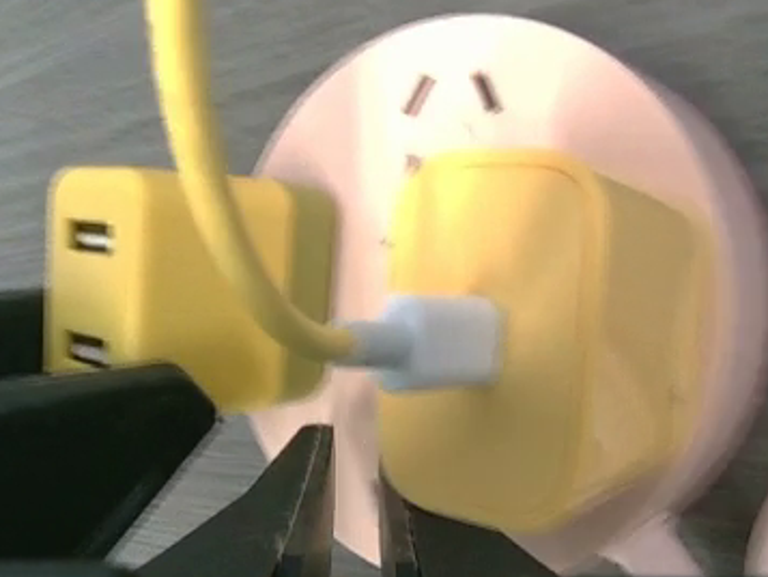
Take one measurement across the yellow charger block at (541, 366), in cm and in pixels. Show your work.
Real span ≈ 4.3 cm
Endpoints: (531, 529), (555, 153)
Span in pixels = √((555 - 531)² + (529 - 153)²) = 377 px
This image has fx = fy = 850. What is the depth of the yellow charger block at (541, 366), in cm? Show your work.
Distance from the camera = focal length × real span / span in pixels = 850 × 4.3 / 377 = 9.7 cm
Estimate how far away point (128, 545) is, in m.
0.246
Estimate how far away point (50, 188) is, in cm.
26.2
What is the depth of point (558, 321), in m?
0.097
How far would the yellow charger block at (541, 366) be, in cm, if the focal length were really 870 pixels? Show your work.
Distance from the camera = focal length × real span / span in pixels = 870 × 4.3 / 377 = 9.9 cm
